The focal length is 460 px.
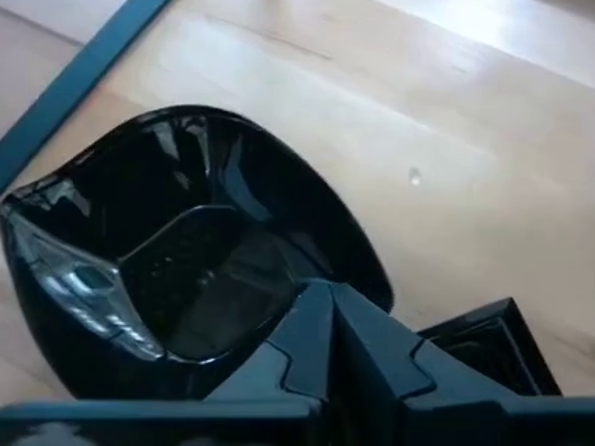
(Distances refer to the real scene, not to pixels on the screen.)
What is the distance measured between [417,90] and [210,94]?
78 millimetres

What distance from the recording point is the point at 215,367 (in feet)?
0.405

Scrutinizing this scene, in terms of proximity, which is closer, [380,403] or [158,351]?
[380,403]

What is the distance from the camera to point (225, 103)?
173mm

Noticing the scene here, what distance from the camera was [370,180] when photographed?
15.9cm

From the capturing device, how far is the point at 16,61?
183 mm

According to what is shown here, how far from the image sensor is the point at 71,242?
0.418 feet

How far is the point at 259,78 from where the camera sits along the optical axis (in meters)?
0.177

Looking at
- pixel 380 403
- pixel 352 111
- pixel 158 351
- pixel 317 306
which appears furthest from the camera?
pixel 352 111

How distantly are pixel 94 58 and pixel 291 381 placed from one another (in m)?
0.168

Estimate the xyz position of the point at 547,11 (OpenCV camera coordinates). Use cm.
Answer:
(10.0, -8.4, 18.4)

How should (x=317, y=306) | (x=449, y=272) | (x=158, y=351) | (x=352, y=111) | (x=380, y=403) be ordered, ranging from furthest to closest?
1. (x=352, y=111)
2. (x=449, y=272)
3. (x=158, y=351)
4. (x=317, y=306)
5. (x=380, y=403)

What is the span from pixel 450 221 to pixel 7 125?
16.5 cm

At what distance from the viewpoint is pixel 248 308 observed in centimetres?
13.4

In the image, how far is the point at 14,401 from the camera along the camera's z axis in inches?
5.38

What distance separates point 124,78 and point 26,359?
10.7cm

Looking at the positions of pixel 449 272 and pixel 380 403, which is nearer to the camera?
pixel 380 403

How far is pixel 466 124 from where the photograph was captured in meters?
0.166

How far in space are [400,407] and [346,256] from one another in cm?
6.8

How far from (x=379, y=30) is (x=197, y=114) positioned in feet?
0.303

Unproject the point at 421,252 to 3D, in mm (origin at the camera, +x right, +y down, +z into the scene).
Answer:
(40, 10, 149)

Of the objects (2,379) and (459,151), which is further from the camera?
(459,151)

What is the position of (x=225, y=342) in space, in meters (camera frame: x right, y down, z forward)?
(-0.021, 0.034, 0.132)
